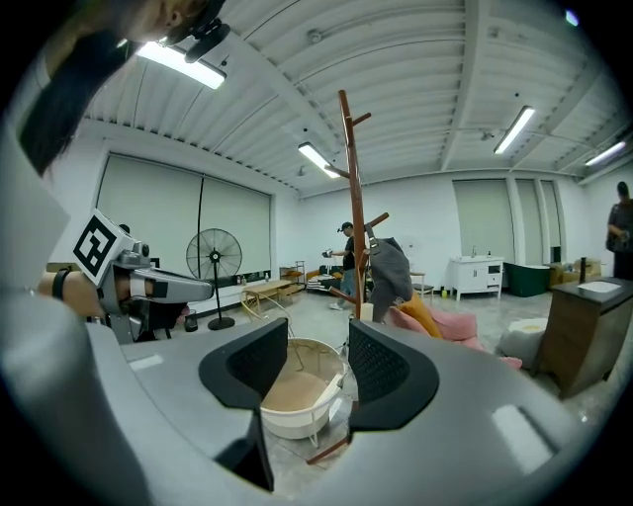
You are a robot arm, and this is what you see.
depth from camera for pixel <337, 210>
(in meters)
Maybe 3.925 meters.
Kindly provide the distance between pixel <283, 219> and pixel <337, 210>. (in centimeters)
Roughly 146.8 centimeters.
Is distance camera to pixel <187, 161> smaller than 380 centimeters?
Yes.
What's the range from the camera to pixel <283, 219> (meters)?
I'd say 3.809 meters.
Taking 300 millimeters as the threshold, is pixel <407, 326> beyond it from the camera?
Yes.
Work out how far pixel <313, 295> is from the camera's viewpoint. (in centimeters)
Looks like 338.6 centimeters.
